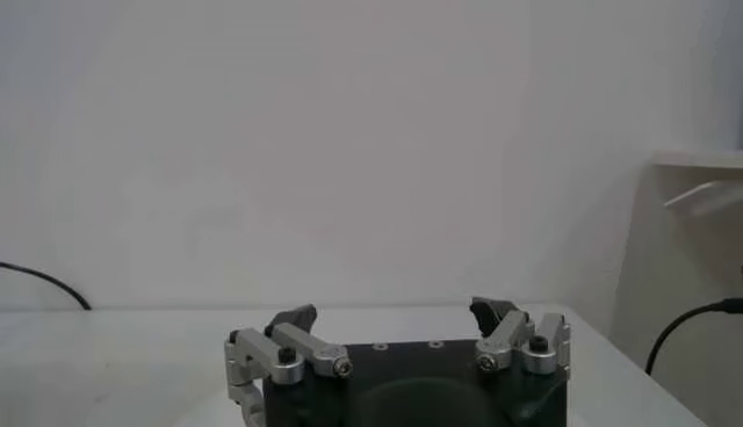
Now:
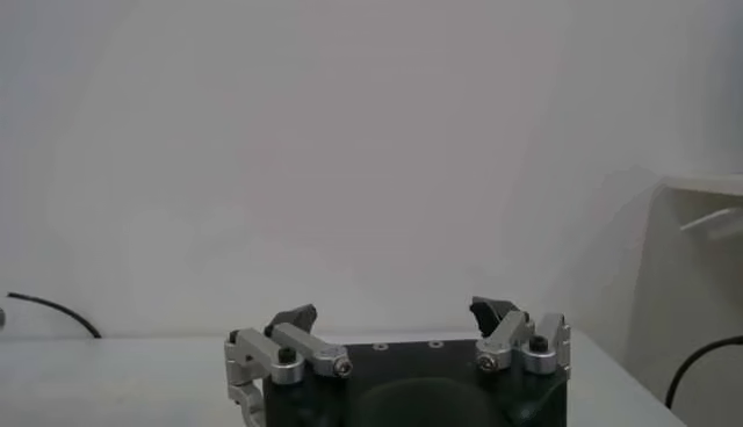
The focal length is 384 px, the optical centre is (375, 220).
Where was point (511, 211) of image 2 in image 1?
[500, 186]
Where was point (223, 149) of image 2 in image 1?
[214, 120]
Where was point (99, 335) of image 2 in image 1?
[89, 307]
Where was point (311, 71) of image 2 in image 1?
[303, 42]
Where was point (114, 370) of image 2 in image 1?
[104, 338]
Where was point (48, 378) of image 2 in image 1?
[38, 345]
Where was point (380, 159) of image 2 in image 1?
[371, 132]
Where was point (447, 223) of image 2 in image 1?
[437, 197]
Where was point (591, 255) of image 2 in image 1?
[578, 231]
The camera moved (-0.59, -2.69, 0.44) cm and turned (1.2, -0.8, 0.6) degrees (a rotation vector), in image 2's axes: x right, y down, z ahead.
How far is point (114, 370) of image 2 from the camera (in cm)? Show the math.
In image 1: (104, 338)
Lens distortion: small
Corrected for the turn = (104, 338) rotated by (-1.2, 0.8, -0.6) degrees = (111, 348)
Parallax in y = 348 - 370 = -22 px
Pixels from centre = 348 - 220 = 128 px
Depth = (focal length * move down - pixels from centre * move ahead) / parallax = (384 * (-2.69) - 128 * 0.44) / (-22) = (-1032.96 - 56.32) / (-22) = -1089.28 / (-22) = 49.5 cm
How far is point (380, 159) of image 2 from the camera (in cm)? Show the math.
In image 1: (371, 132)
Lens distortion: small
Corrected for the turn = (371, 132) rotated by (-1.2, 0.8, -0.6) degrees = (375, 140)
Parallax in y = 140 - 159 = -19 px
Pixels from centre = 140 - 220 = -80 px
Depth = (focal length * move down - pixels from centre * move ahead) / parallax = (384 * (-2.69) - (-80) * 0.44) / (-19) = (-1032.96 - (-35.2)) / (-19) = -997.76 / (-19) = 52.5 cm
